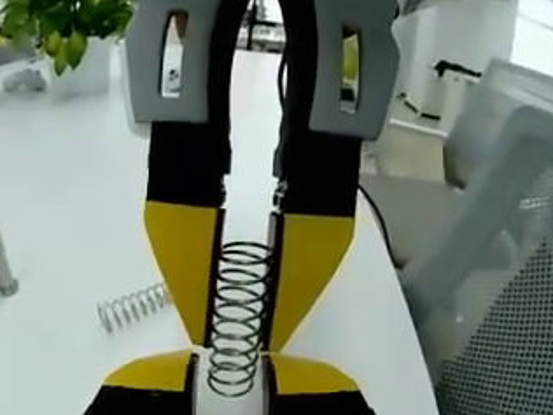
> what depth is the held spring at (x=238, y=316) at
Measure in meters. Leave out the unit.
0.112
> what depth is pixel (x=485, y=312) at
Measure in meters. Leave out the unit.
0.226
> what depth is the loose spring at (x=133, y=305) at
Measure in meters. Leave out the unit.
0.219
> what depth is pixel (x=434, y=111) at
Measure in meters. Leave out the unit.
3.946
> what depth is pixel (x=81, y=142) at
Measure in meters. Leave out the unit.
0.451
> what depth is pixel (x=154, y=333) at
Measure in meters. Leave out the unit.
0.204
